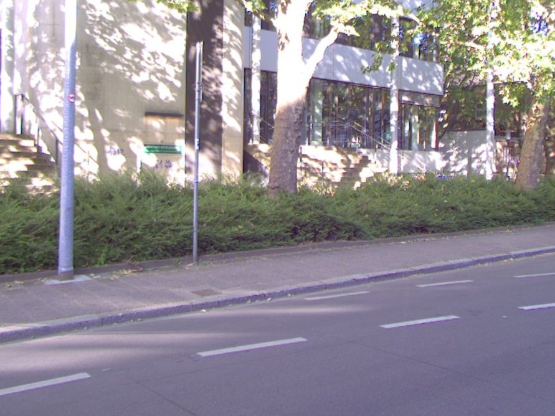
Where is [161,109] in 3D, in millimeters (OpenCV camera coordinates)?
(-3405, -2760, 17914)

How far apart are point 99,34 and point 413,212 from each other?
9662 mm

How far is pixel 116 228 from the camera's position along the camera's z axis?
9.14 metres

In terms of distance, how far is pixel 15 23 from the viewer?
17.3m

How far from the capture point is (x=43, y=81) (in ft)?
53.8

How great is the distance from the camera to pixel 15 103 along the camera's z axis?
17.2m

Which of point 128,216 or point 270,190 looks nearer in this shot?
point 128,216

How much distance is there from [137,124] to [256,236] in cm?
841

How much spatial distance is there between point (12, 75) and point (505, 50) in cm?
1339

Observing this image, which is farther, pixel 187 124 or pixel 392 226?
pixel 187 124

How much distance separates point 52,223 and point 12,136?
28.1 ft

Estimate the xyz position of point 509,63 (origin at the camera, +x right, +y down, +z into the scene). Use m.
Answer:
(5.62, -3.37, 14.79)

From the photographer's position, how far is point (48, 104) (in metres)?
16.4

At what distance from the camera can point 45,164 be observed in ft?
49.4

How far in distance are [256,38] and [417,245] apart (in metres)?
11.8

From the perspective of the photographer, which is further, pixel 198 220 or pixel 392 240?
pixel 392 240

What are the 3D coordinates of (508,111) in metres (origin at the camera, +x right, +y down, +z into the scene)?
(15.25, -6.14, 40.46)

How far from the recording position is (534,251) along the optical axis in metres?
12.0

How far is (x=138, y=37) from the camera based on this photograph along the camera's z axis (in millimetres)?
17313

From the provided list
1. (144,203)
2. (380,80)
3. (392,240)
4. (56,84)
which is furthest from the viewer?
(380,80)

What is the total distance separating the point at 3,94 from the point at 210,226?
9230 mm

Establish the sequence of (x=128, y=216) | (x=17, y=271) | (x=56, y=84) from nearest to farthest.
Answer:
(x=17, y=271)
(x=128, y=216)
(x=56, y=84)

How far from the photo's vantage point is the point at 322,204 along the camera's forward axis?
11.4m
